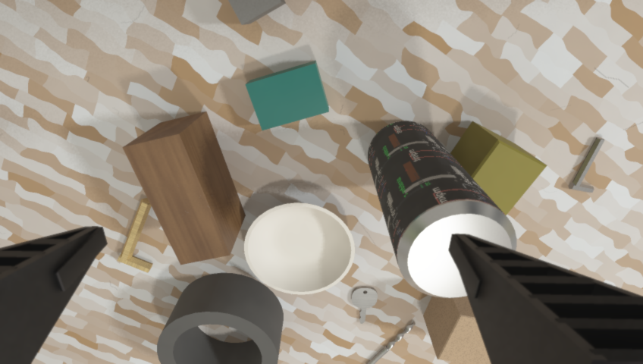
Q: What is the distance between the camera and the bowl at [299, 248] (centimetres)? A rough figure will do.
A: The camera is 31 cm from the bowl at [299, 248].
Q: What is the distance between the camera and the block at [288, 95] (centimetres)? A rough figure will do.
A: The camera is 25 cm from the block at [288, 95].
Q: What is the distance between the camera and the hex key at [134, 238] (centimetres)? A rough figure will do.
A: The camera is 31 cm from the hex key at [134, 238].
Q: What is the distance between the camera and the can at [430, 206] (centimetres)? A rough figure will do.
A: The camera is 16 cm from the can at [430, 206].
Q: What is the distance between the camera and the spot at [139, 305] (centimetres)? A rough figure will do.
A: The camera is 35 cm from the spot at [139, 305].
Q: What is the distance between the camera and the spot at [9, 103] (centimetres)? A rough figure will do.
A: The camera is 27 cm from the spot at [9, 103].
